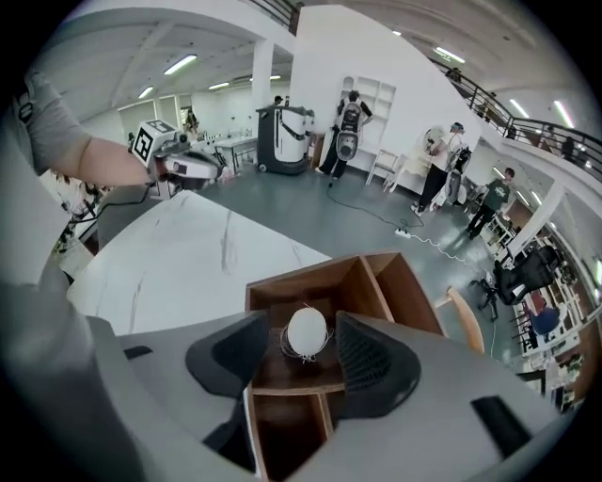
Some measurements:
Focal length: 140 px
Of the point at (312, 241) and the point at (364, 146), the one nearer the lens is the point at (312, 241).
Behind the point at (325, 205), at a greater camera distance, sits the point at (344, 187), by 0.4 meters.
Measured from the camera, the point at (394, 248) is 1.4 meters away.
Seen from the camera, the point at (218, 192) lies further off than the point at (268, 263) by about 1.5 meters.
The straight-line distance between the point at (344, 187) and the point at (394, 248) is 1.3 meters.
